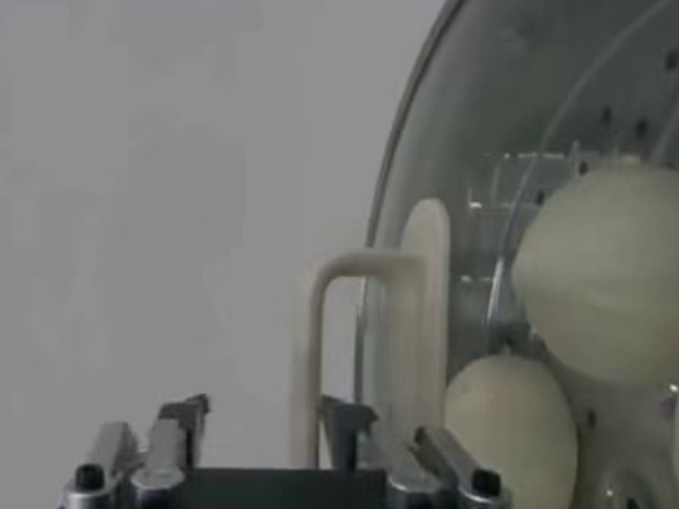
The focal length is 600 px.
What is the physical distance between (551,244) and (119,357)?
1.175 feet

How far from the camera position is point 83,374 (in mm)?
455

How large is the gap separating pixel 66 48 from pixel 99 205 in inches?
5.07

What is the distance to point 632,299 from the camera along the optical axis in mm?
200

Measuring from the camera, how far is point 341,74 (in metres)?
0.507

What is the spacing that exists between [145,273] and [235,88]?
0.547 feet

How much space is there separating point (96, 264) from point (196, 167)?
11.2 centimetres

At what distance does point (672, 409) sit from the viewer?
229 mm

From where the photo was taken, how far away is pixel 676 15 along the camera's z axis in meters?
0.228

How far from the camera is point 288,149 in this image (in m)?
0.495

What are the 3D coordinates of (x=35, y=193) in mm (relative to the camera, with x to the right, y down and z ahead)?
(-242, -49, 450)

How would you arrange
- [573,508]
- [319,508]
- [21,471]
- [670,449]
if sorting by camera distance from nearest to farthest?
[319,508], [670,449], [573,508], [21,471]

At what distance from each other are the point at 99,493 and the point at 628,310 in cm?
16.4

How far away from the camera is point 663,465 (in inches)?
9.10

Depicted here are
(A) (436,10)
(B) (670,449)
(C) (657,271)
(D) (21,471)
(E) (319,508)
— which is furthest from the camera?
(A) (436,10)

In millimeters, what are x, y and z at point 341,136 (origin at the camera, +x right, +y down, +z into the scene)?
(-1, -97, 506)

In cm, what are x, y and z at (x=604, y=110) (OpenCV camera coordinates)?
(10.4, -5.7, 25.8)

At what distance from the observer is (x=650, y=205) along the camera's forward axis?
0.662 ft

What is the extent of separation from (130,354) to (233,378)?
85 mm

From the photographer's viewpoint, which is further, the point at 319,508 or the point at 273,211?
the point at 273,211

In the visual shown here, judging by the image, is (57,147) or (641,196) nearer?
(641,196)

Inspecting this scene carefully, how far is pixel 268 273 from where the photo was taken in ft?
1.606

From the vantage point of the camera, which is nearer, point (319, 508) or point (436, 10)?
point (319, 508)
